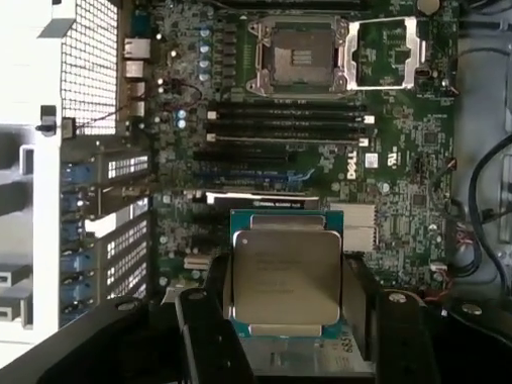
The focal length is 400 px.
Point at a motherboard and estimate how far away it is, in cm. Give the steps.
Location: (299, 90)
Edges: (131, 126), (452, 126)
Span in the image = 452 - 131 = 321 px
Physical span: about 30.3 cm
Distance = focal length * physical span / span in the image = 400 * 30.3 / 321 = 37.8 cm
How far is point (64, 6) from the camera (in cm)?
25.2
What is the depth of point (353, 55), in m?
0.367
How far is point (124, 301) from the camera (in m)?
0.105
